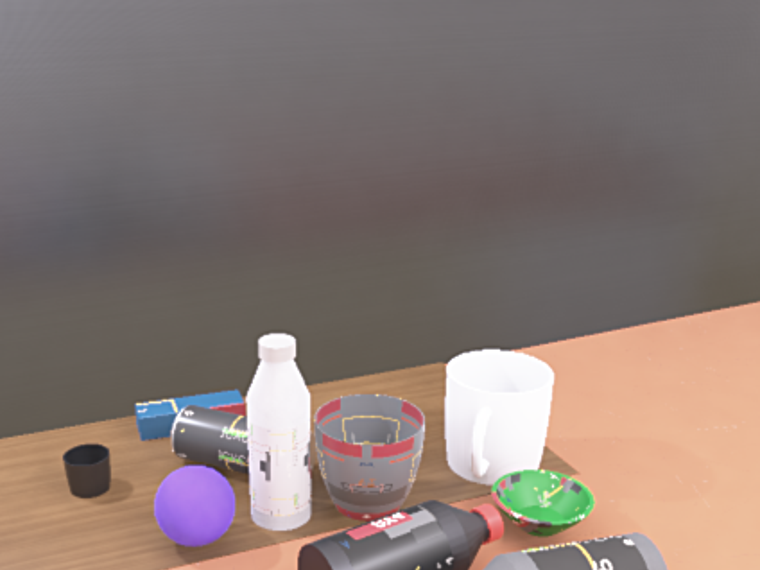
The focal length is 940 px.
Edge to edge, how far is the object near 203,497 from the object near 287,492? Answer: 0.020 metres
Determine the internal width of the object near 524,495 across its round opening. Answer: 0.079 metres
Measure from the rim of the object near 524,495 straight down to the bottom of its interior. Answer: 0.024 metres
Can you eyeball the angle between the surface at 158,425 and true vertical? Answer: 1°
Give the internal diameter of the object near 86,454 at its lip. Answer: 0.039 metres
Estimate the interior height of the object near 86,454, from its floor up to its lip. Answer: 0.033 metres
